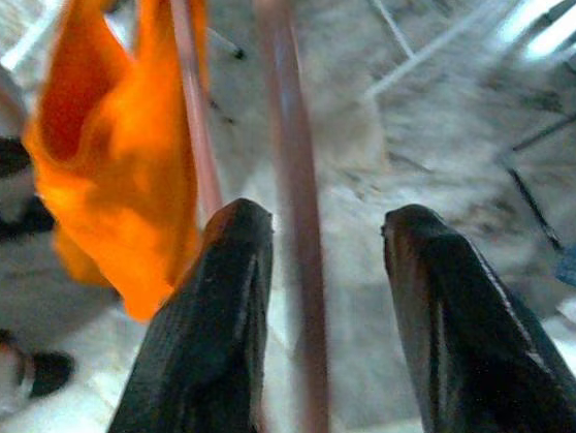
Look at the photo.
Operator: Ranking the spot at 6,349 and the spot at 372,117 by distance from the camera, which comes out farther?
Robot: The spot at 372,117.
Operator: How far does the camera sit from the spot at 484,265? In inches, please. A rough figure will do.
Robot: 3 inches.
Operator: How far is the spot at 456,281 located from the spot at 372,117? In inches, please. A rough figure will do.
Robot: 44 inches.
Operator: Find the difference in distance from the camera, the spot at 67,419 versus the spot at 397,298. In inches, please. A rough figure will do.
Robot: 25 inches.
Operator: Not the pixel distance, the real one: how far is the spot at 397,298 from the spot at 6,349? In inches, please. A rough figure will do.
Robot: 18 inches.
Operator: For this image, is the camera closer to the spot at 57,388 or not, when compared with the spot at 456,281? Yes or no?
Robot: No.
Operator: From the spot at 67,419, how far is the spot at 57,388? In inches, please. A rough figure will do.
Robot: 2 inches.
